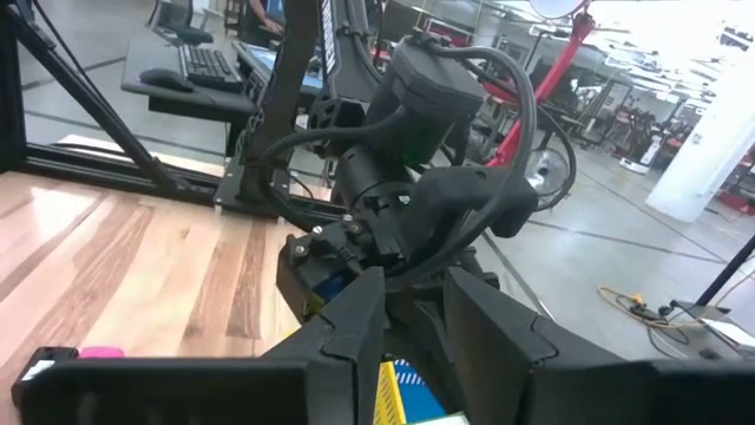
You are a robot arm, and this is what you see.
- What left/right and up/down correction puts the blue basket at (422, 409) dead ahead of the jaws in inches? Format: JSON Count right and up as positive.
- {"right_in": 1.5, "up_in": -11.8}
- pointing at the yellow basket at (389, 406): required horizontal and vertical move
(in inches) Format: JSON Positive means right and up.
- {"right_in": 0.0, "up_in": -9.8}
- What advance is still needed to bring the fingertips level with the yellow basket at (389, 406) in inches? Format: JSON
- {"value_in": 7.4}
